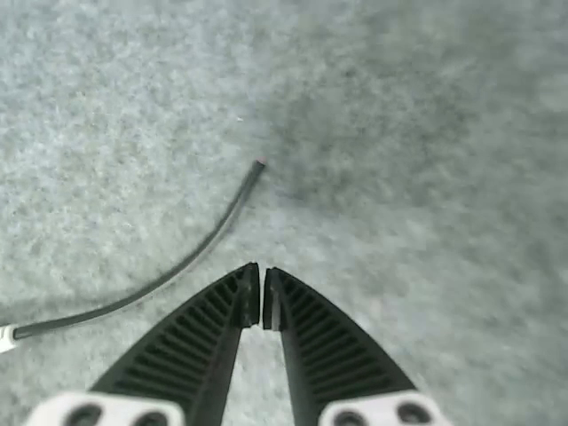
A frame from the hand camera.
Q1. quick check: point 154,409 or point 201,270 closer to cam? Answer in a sentence.
A1. Point 154,409 is in front.

Q2. What distance is point 484,335 from the camera at? A rough figure will do. Tell me briefly.
A2. Estimated at 150 mm.

Q3. Which is closest to the camera between point 15,358 and point 146,49? Answer in a sentence.
A3. I'd say point 146,49.

Q4. Point 361,51 is how far from the camera? A rough figure will do. Answer in a sentence.
A4. The depth is 138 mm.

Q5. How far does point 216,201 lie from the point of view of this shot? A rough figure will do. Answer in a sentence.
A5. That's 159 mm.

